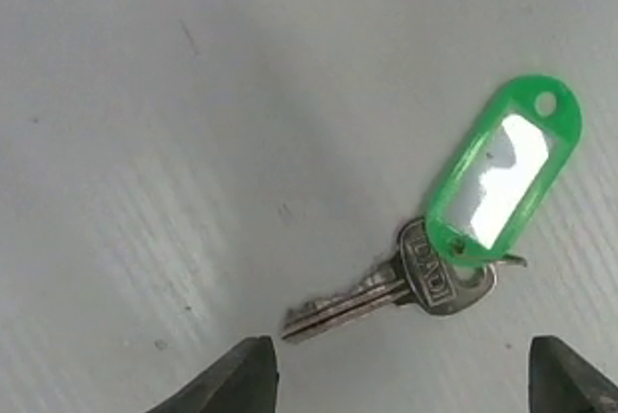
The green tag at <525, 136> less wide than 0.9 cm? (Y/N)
N
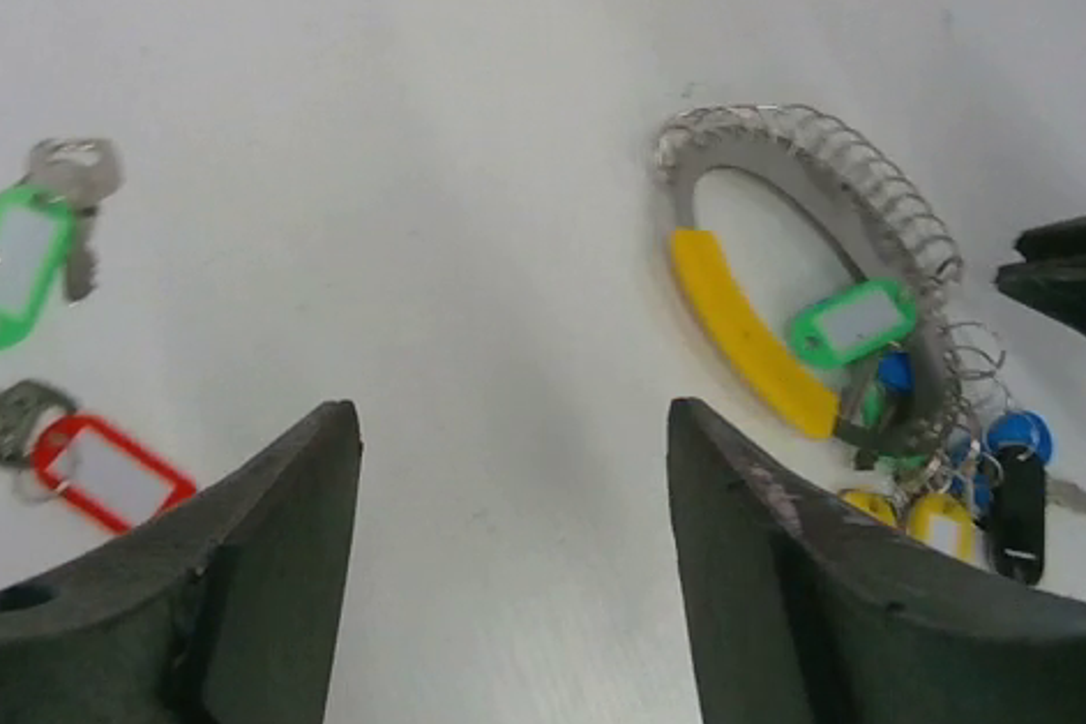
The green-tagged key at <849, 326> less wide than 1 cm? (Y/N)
N
